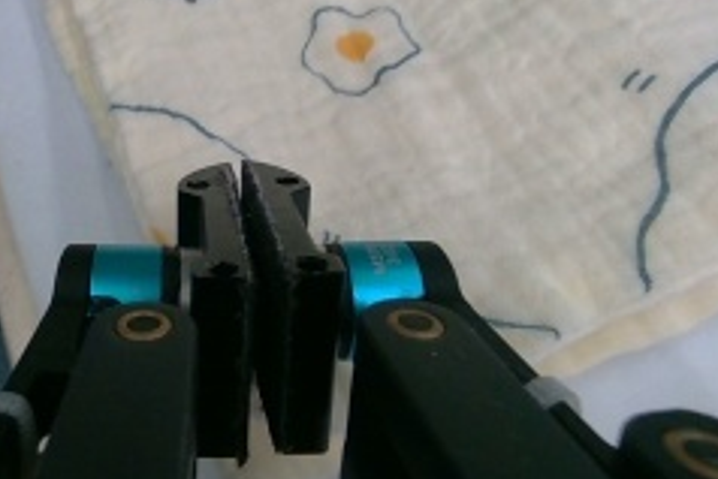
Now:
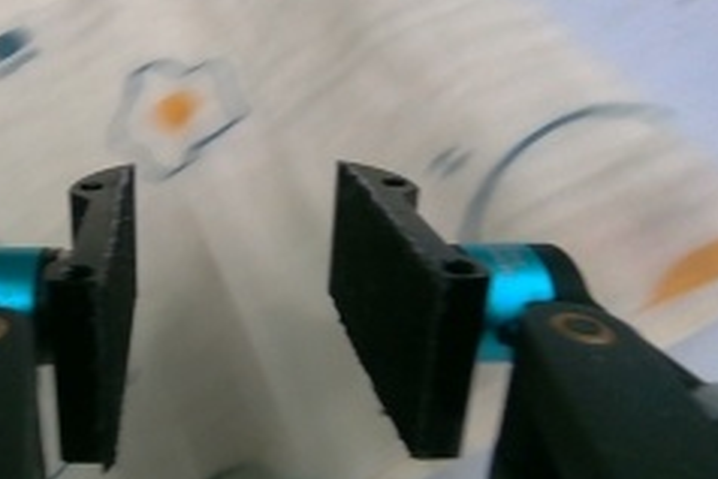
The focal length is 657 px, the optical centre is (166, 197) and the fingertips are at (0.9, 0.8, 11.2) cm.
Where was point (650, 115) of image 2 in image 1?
out of view
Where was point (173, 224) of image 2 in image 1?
[367, 128]
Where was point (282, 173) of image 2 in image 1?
[466, 91]
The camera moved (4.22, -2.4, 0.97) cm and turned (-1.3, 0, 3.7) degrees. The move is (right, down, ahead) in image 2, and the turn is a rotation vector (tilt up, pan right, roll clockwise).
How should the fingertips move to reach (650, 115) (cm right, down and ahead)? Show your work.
Same point in image 1: out of view, so can't triangulate
Estimated depth ≈ 13.0 cm
Right of the camera = (x - centre x) × depth / focal length = (650 - 166) × 13.0 / 657 = 9.6 cm
Down from the camera = (y - centre y) × depth / focal length = (115 - 197) × 13.0 / 657 = -1.6 cm
From the fingertips = (right, down, depth) - fingertips = (9.6, -1.6, 13.0) - (0.9, 0.8, 11.2) = (8.7, -2.4, 1.8) cm
Between the fingers? no
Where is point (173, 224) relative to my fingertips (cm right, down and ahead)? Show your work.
Same point in image 1: (367, 128)
Lens distortion: small
Without the rotation = (367, 128) rotated by (1.3, 0, -3.7) degrees = (362, 100)
Disparity in x = 362 - 173 = 189 px
Pixels from centre = 362 - 166 = 196 px
Depth = (focal length × move right - pixels from centre × move ahead) / disparity = (657 × 4.22 - 196 × 0.97) / 189 = (2772.54 - 190.12) / 189 = 2582.42 / 189 = 13.7 cm
Right of the camera = (x - centre x) × depth / focal length = (173 - 166) × 13.7 / 657 = 0.1 cm
Down from the camera = (y - centre y) × depth / focal length = (224 - 197) × 13.7 / 657 = 0.6 cm
From the fingertips = (right, down, depth) - fingertips = (0.1, 0.6, 13.7) - (0.9, 0.8, 11.2) = (-0.8, -0.2, 2.5) cm
Between the fingers? no
